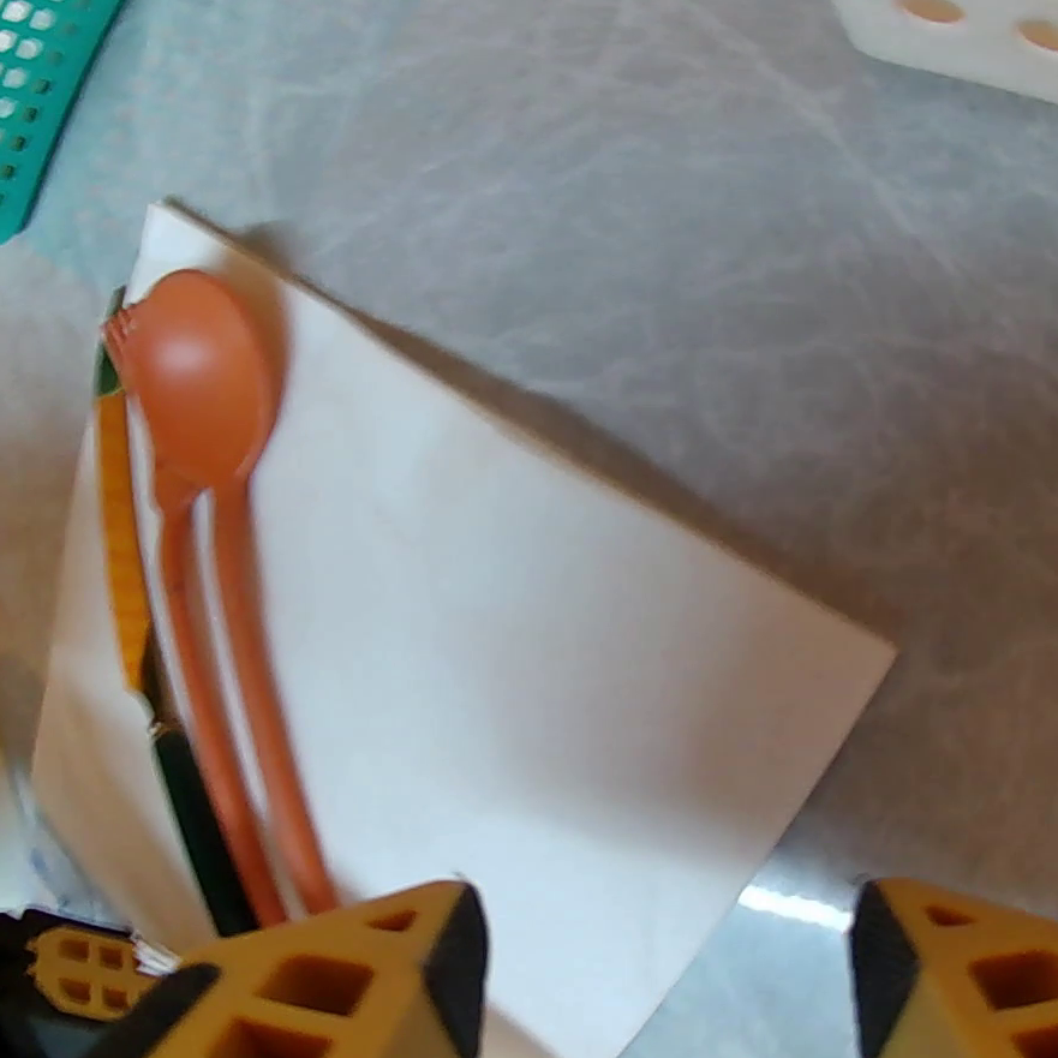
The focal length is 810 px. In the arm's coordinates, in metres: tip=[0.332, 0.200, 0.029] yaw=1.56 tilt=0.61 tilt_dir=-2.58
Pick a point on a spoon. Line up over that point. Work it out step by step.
Spoon: pixel (190, 357)
Spot straight below the gripper: (725, 826)
Gap right in the image: about -0.102 m
Gap up in the image: about 0.077 m
Image right, in the arm's axes = (cos(yaw), sin(yaw)) = (cos(1.56), sin(1.56)) = (0.011, 1.000)
Image up, in the arm's axes = (-sin(yaw), cos(yaw)) = (-1.000, 0.011)
Move = gap right * image right + gap up * image up = -0.102 * (0.011, 1.000) + 0.077 * (-1.000, 0.011) = (-0.078, -0.101) m
New position = tip + move = (0.332, 0.200) + (-0.078, -0.101) = (0.254, 0.099) m
Distance to move = sqrt((-0.078)^2 + (-0.101)^2) = 0.128 m
Lined up to begin with (within 0.02 m)? 0.128 >= 0.02, so no
